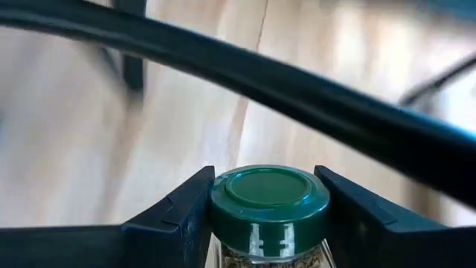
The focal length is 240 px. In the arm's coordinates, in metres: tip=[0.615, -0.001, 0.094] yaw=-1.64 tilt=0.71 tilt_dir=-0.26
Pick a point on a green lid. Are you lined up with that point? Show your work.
Green lid: at (224, 212)
Spot straight below the gripper: (266, 176)
Error right in the picture ≈ -0.021 m
Error up in the picture ≈ -0.016 m
Picture right, in the arm's axes = (cos(yaw), sin(yaw)) = (cos(-1.64), sin(-1.64)) = (-0.069, -0.998)
Picture up, in the arm's axes = (-sin(yaw), cos(yaw)) = (0.998, -0.069)
Move = error right * picture right + error up * picture up = -0.021 * (-0.069, -0.998) + (-0.016) * (0.998, -0.069) = (-0.015, 0.022) m
New position = tip + move = (0.615, -0.001) + (-0.015, 0.022) = (0.600, 0.021) m
Distance to move = sqrt((-0.015)^2 + 0.022^2) = 0.027 m
Lined up (within 0.02 m)? 0.027 >= 0.02, so no
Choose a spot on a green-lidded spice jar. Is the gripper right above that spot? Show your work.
Green-lidded spice jar: at (269, 212)
Spot straight below the gripper: (266, 176)
Error right in the picture ≈ -0.008 m
Error up in the picture ≈ -0.017 m
Picture right, in the arm's axes = (cos(yaw), sin(yaw)) = (cos(-1.64), sin(-1.64)) = (-0.069, -0.998)
Picture up, in the arm's axes = (-sin(yaw), cos(yaw)) = (0.998, -0.069)
Move = error right * picture right + error up * picture up = -0.008 * (-0.069, -0.998) + (-0.017) * (0.998, -0.069) = (-0.016, 0.009) m
New position = tip + move = (0.615, -0.001) + (-0.016, 0.009) = (0.599, 0.008) m
Distance to move = sqrt((-0.016)^2 + 0.009^2) = 0.018 m
Lined up (within 0.02 m)? 0.018 < 0.02, so yes
